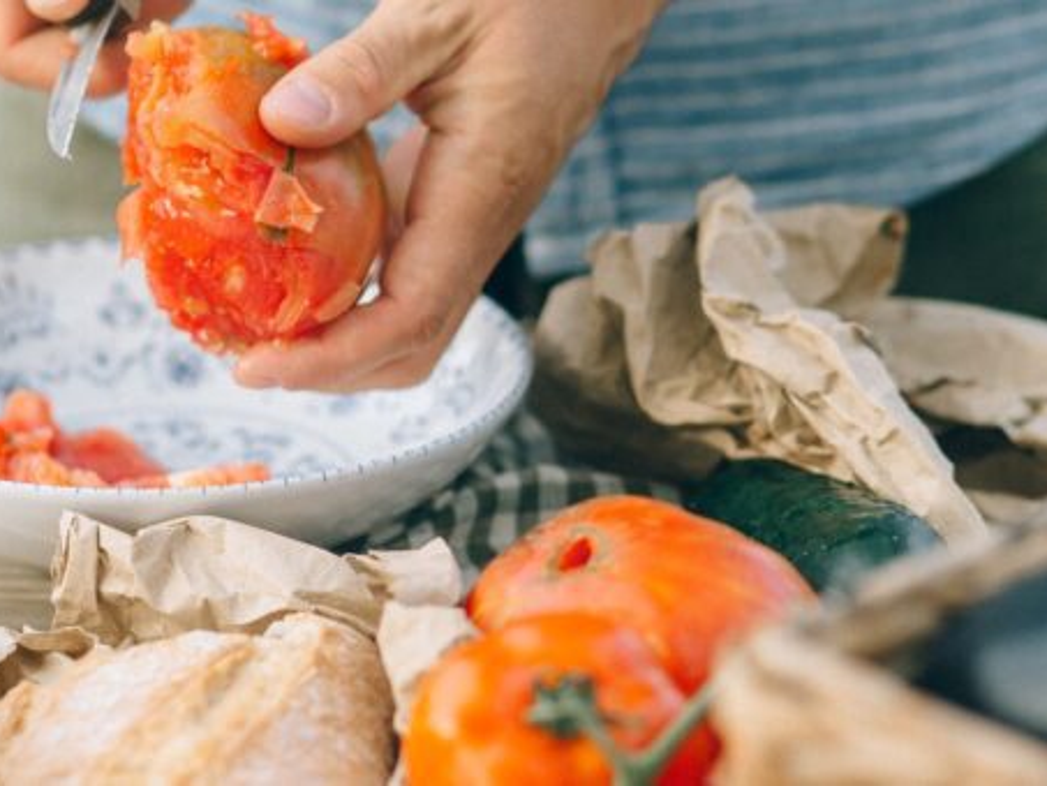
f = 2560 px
camera to the cucumber at (812, 518) distance pls
Answer:
around 82.0 centimetres
Work out which of the red tomato at (643, 579) and the crumpled paper bag at (743, 352) is closer to the camera.
Answer:
the red tomato
Which of the spot at (142, 613) and the spot at (1015, 352) is at the front, depth-wise?
Answer:
the spot at (142, 613)
Measure how much further back the checkered cloth at (505, 498) is relative to the spot at (738, 599).
Answer:
around 20.9 centimetres
From where this photo was taken, how far away is the spot at (1043, 232)?
Answer:
around 112.8 centimetres
What is the Euclidean distance between the cucumber at (812, 518) and the crumpled paper bag at (743, 352)?
Answer:
around 8.1 centimetres
